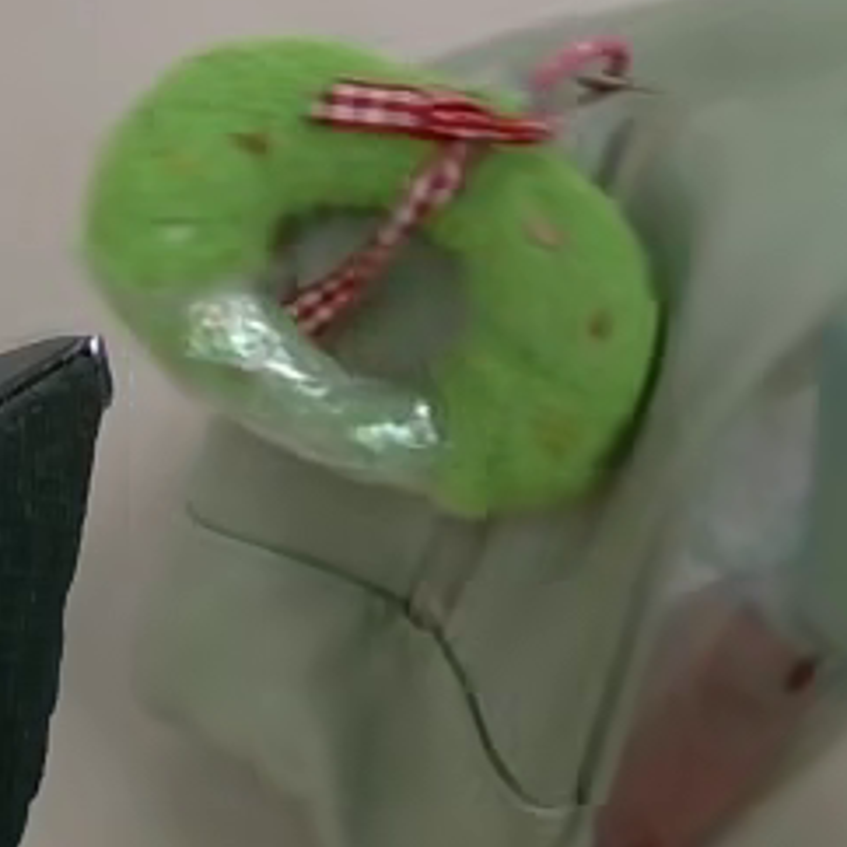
**Hey, how wide's the green plush keychain in millimetres? No need to be exact.**
75

**Length of the straight line joining the red checked ribbon at (362, 106) and the green plush keychain at (267, 134) in millimetres? No need to be exact.**
13

**camera to the green plush keychain distance pls
Answer in millimetres. No need to be exact.**
188

